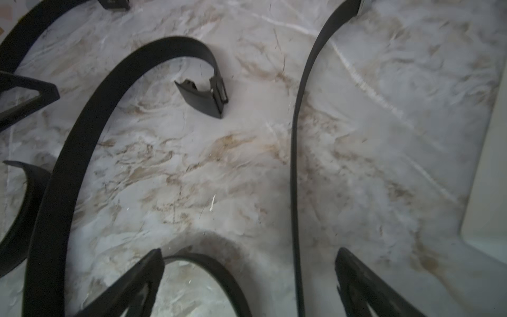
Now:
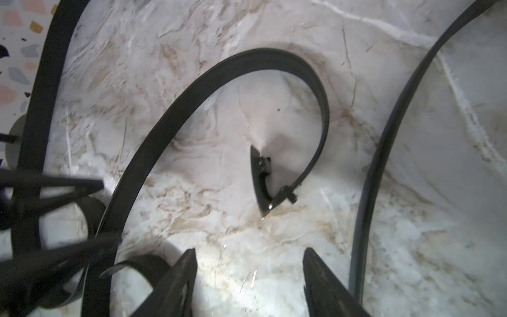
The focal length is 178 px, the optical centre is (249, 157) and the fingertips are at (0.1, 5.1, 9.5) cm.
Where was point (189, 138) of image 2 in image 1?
[155, 103]
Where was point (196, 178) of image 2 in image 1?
[160, 132]
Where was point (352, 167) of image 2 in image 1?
[286, 106]
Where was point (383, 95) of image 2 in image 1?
[302, 63]
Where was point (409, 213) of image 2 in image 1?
[326, 128]
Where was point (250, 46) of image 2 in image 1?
[210, 40]
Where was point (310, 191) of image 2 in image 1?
[258, 126]
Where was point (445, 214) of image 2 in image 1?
[348, 125]
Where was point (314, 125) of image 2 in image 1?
[259, 83]
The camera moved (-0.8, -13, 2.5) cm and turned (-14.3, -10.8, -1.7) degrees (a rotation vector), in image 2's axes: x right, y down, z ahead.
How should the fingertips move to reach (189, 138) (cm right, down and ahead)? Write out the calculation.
In image 1: (155, 103)
Lens distortion: small
Corrected for the turn = (155, 103) rotated by (14.3, 10.8, 1.7) degrees = (189, 54)
Parallax in y = 54 − 138 = -84 px
Pixels from centre = 54 − 157 = -103 px
Depth = (focal length × move down − pixels from centre × move ahead) ÷ parallax = (178 × (-13) − (-103) × 2.5) ÷ (-84) = (-2314 − (-257.5)) ÷ (-84) = -2056.5 ÷ (-84) = 24.5 cm
Right of the camera ≈ -8.3 cm
Down from the camera ≈ -2.4 cm
Offset = (right, down, depth) − fingertips = (-8.3, -2.4, 24.5) − (0.1, 5.1, 9.5) = (-8.4, -7.5, 15.0) cm
Would the fingertips close on that exact spot? no
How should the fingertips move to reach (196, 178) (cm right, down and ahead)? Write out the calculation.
In image 1: (160, 132)
Lens distortion: small
Corrected for the turn = (160, 132) rotated by (14.3, 10.8, 1.7) degrees = (196, 85)
Parallax in y = 85 − 178 = -93 px
Pixels from centre = 85 − 157 = -72 px
Depth = (focal length × move down − pixels from centre × move ahead) ÷ parallax = (178 × (-13) − (-72) × 2.5) ÷ (-93) = (-2314 − (-180)) ÷ (-93) = -2134 ÷ (-93) = 22.9 cm
Right of the camera ≈ -6.8 cm
Down from the camera ≈ 2.5 cm
Offset = (right, down, depth) − fingertips = (-6.8, 2.5, 22.9) − (0.1, 5.1, 9.5) = (-6.9, -2.6, 13.4) cm
Would the fingertips close on that exact spot? no
